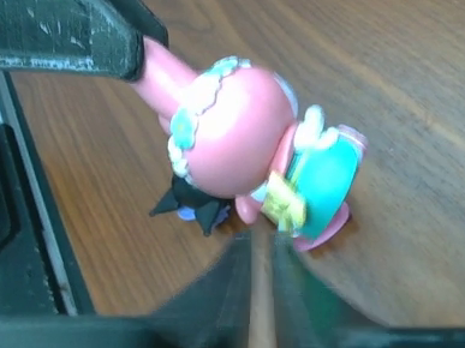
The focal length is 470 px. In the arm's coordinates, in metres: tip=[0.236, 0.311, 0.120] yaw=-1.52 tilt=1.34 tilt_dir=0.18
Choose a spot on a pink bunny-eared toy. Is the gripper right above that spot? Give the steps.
Pink bunny-eared toy: at (239, 145)
Where the gripper would land: (362, 296)
Offset right in the picture: about 0.012 m (as if seen from straight overhead; perspective puts the point's pixel left of the landing spot)
Offset up in the picture: about 0.014 m
Picture right, in the arm's axes = (cos(yaw), sin(yaw)) = (cos(-1.52), sin(-1.52)) = (0.051, -0.999)
Picture up, in the arm's axes = (-sin(yaw), cos(yaw)) = (0.999, 0.051)
Move = offset right * picture right + offset up * picture up = 0.012 * (0.051, -0.999) + 0.014 * (0.999, 0.051) = (0.015, -0.011) m
New position = tip + move = (0.236, 0.311) + (0.015, -0.011) = (0.251, 0.300) m
Length of the move = sqrt(0.015^2 + (-0.011)^2) = 0.019 m
Lined up (within 0.02 m)? 0.019 < 0.02, so yes
